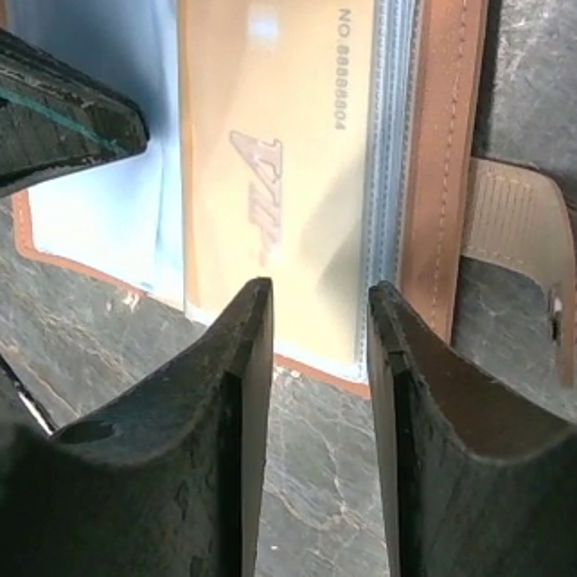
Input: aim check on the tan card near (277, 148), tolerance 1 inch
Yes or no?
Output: Yes
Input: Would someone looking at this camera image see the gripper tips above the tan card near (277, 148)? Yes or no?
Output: No
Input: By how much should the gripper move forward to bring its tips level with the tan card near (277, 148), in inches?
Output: 1.4
